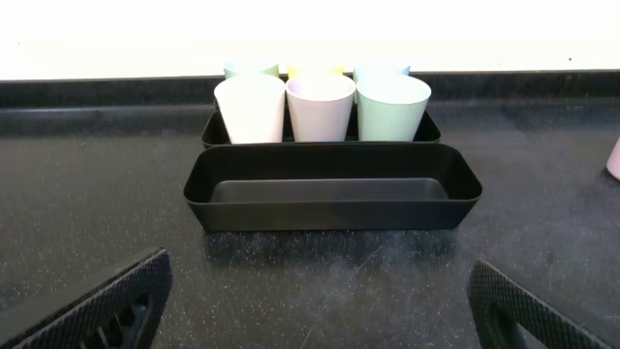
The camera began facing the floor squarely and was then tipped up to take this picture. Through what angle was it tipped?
Around 51°.
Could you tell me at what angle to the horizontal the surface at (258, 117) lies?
Around 89°.
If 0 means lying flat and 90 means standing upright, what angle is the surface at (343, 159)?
Around 88°.
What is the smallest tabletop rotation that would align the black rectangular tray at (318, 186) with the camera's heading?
Around 90°.
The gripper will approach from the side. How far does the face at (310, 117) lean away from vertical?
Around 7°.
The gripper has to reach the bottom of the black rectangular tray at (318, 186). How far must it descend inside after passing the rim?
Around 4.4 centimeters.
